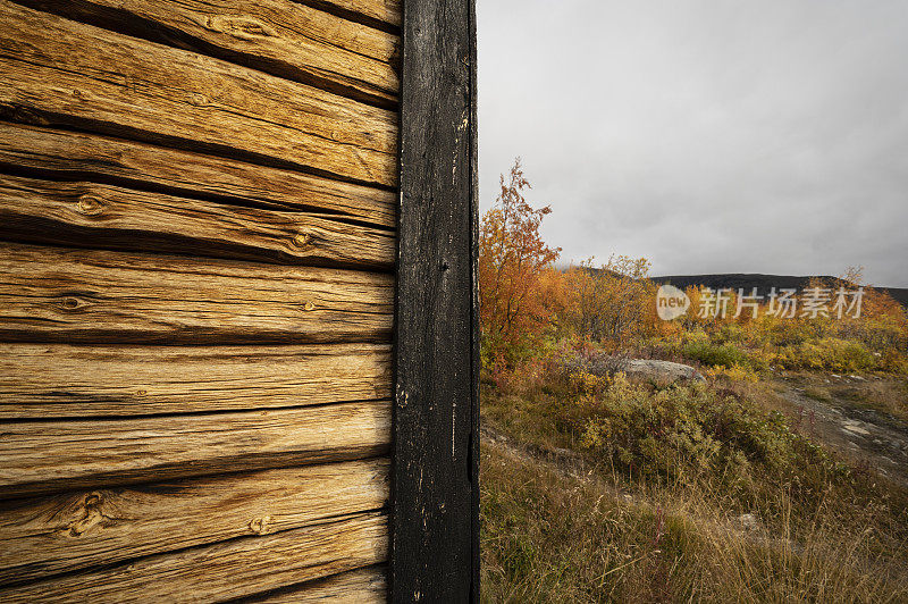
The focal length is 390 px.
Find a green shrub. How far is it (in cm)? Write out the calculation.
Pixel: (692, 434)
Edges: (574, 418), (833, 466)
Apparent size = sqrt((833 - 574)^2 + (466 - 418)^2) = 263 px
Physical size ≈ 230.0 cm
Distance from the camera = focal length * physical size / apparent size = 390 * 230.0 / 263 = 341.1 cm
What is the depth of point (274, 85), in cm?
95.6
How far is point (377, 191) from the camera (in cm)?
102.4
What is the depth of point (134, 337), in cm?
86.4
